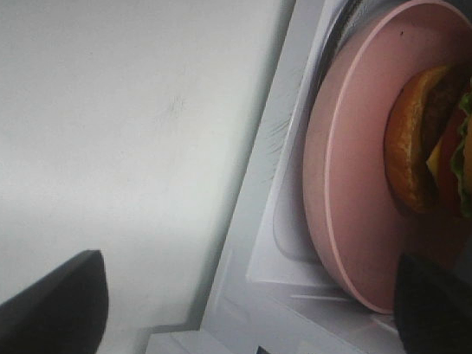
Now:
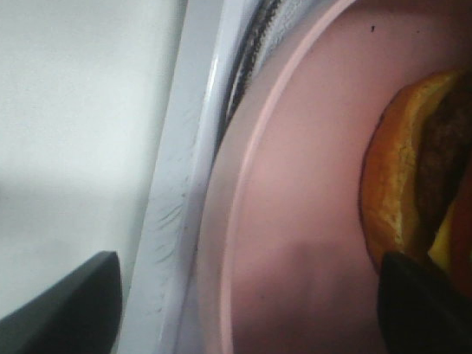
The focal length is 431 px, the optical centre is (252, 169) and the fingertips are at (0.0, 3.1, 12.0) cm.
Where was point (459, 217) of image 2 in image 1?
[445, 141]
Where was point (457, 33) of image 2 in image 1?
[451, 38]
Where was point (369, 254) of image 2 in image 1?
[386, 178]
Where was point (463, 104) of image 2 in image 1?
[452, 81]
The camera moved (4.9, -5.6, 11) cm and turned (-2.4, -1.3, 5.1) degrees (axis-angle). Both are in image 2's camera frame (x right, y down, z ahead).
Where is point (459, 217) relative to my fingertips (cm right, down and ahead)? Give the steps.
Match in image 1: (445, 141)
Lens distortion: small
Without the rotation = (445, 141) rotated by (2.4, 1.3, -5.1) degrees = (454, 105)
Parallax in y = 105 - 217 = -112 px
Pixels from centre = 105 - 169 = -64 px
Depth = (focal length × move down - pixels from centre × move ahead) / parallax = (431 × (-5.6) - (-64) × 11) / (-112) = (-2413.6 - (-704)) / (-112) = -1709.6 / (-112) = 15.3 cm
Right of the camera = (x - centre x) × depth / focal length = (459 - 252) × 15.3 / 431 = 7.3 cm
Down from the camera = (y - centre y) × depth / focal length = (217 - 169) × 15.3 / 431 = 1.7 cm
Offset = (right, down, depth) - fingertips = (7.3, 1.7, 15.3) - (0.0, 3.1, 12.0) = (7.3, -1.4, 3.3) cm
Is that point where the fingertips would close? no
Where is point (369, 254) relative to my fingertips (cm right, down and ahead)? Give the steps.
Match in image 1: (386, 178)
Lens distortion: small
Without the rotation = (386, 178) rotated by (2.4, 1.3, -5.1) degrees = (396, 147)
Parallax in y = 147 - 254 = -107 px
Pixels from centre = 147 - 169 = -22 px
Depth = (focal length × move down - pixels from centre × move ahead) / parallax = (431 × (-5.6) - (-22) × 11) / (-107) = (-2413.6 - (-242)) / (-107) = -2171.6 / (-107) = 20.3 cm
Right of the camera = (x - centre x) × depth / focal length = (369 - 252) × 20.3 / 431 = 5.5 cm
Down from the camera = (y - centre y) × depth / focal length = (254 - 169) × 20.3 / 431 = 4.0 cm
Offset = (right, down, depth) - fingertips = (5.5, 4.0, 20.3) - (0.0, 3.1, 12.0) = (5.5, 0.9, 8.3) cm
Is that point where the fingertips would close? no
